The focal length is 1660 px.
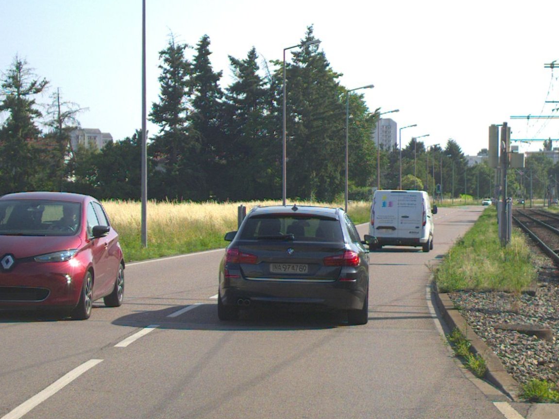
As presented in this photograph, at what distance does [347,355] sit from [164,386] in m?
3.75

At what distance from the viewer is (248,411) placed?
1169 centimetres

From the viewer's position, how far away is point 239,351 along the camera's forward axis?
16.6 meters

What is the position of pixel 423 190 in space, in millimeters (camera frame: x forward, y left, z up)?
(52602, -4559, 617)

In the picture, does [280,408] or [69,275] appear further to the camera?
[69,275]

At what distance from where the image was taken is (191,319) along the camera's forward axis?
68.2 ft

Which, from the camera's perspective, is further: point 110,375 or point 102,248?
point 102,248

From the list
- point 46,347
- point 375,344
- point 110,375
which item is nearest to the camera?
point 110,375

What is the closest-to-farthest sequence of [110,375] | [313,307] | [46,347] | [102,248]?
[110,375]
[46,347]
[313,307]
[102,248]

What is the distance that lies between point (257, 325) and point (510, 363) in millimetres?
5017

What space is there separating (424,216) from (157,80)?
11.2 meters

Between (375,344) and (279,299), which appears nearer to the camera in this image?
(375,344)

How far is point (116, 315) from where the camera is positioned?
21.1m

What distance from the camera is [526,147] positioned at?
144 feet

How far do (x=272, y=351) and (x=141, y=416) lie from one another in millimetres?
5383

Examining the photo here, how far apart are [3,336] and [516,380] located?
5.97 meters

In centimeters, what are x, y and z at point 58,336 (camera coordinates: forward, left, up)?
(1755, 233, -133)

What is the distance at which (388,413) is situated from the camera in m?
11.8

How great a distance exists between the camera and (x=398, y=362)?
15874 mm

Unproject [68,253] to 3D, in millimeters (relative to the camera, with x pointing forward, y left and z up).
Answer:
(20401, 2579, -537)

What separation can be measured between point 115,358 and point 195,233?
38.6m

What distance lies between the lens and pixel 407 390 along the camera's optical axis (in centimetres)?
1332

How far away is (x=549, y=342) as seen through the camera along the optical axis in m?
18.8
